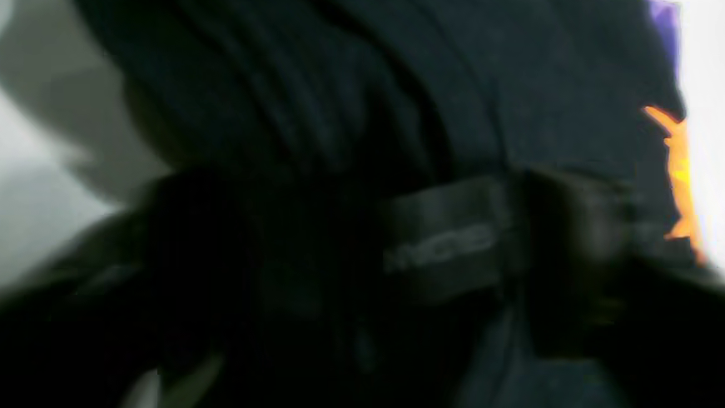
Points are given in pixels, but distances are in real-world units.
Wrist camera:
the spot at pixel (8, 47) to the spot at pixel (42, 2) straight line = 1.4 centimetres
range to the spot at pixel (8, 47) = 10.1 centimetres
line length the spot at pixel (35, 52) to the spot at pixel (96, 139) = 2.3 centimetres
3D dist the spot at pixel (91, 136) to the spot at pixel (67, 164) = 1.1 centimetres
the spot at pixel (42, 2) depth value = 9.6 centimetres
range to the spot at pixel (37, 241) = 10.0 centimetres
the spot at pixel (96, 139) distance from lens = 9.6 centimetres
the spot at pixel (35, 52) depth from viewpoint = 9.7 centimetres
